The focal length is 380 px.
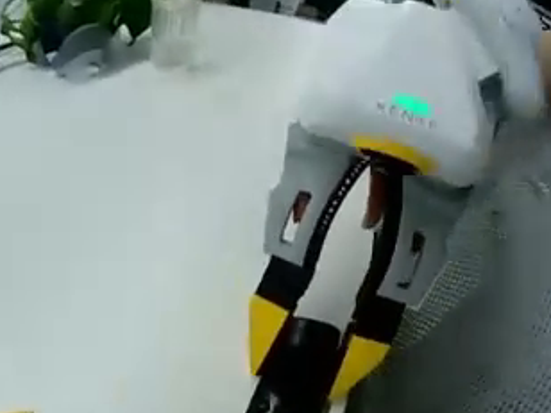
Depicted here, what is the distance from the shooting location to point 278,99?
1.851 ft

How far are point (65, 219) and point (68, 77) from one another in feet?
1.248

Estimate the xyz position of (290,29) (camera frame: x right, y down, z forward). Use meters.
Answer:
(0.065, -0.608, 1.197)

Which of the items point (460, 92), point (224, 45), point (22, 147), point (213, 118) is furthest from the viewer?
point (224, 45)

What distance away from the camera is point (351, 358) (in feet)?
0.596

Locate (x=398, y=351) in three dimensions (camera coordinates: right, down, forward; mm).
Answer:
(79, 88, 215)

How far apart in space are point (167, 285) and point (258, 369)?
0.086m

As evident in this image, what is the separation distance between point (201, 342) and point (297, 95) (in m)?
0.478

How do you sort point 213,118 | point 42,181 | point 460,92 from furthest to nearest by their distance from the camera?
point 213,118, point 42,181, point 460,92

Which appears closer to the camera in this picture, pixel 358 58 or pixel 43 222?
pixel 358 58

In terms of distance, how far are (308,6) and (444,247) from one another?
22.744 ft

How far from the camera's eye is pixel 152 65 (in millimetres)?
618

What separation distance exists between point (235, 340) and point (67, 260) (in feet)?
0.435

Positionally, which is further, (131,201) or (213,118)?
(213,118)

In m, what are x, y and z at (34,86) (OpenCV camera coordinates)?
(-0.367, -0.198, 0.482)

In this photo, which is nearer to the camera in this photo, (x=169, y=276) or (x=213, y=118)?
(x=169, y=276)

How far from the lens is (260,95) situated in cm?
56.6

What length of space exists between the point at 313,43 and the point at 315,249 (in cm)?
100.2

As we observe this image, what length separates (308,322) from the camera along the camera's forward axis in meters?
0.218

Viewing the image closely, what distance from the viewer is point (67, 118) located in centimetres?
40.6

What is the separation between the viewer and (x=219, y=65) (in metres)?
0.672

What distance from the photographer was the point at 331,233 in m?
0.322

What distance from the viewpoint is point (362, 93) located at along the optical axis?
0.348 feet
